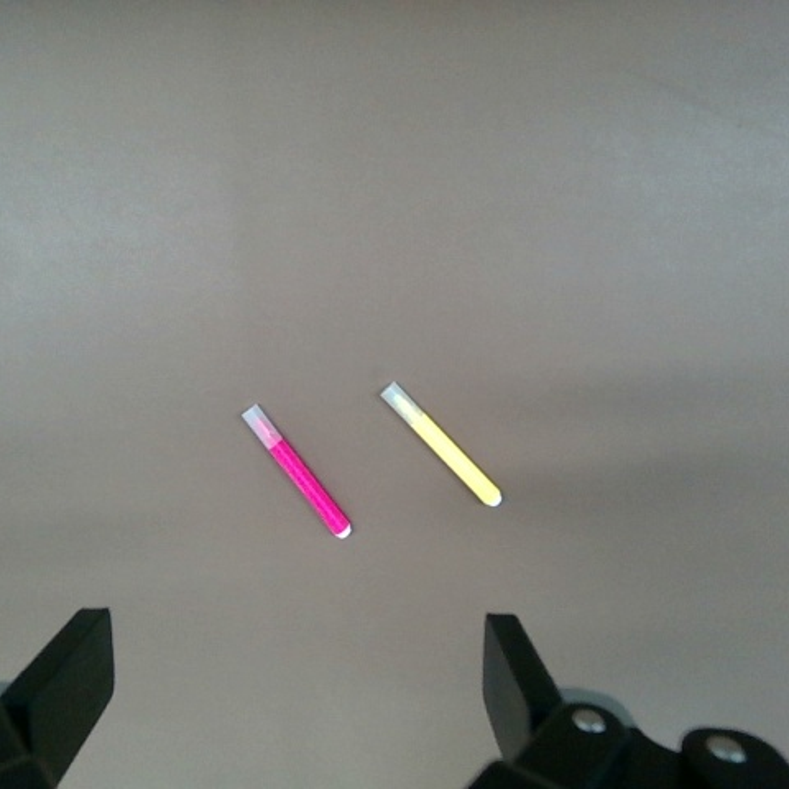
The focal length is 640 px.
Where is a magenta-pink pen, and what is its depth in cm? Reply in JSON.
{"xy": [296, 469], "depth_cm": 51.9}
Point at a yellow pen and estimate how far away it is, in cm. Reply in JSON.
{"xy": [395, 395], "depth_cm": 51.0}
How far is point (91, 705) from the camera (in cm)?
13.9
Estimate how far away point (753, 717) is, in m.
0.557
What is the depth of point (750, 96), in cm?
46.9
